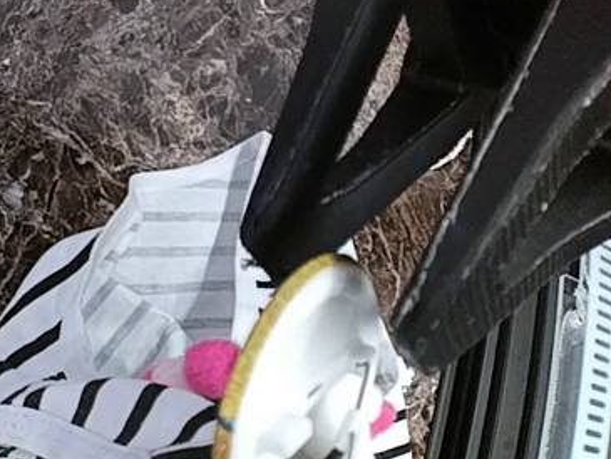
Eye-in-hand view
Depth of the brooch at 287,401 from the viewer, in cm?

7.0 centimeters

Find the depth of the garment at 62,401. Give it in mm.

129 millimeters

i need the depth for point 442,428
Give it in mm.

302 millimeters

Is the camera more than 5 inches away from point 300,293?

No

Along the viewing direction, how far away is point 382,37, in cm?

9.2 centimeters

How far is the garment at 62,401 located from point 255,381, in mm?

89 millimeters

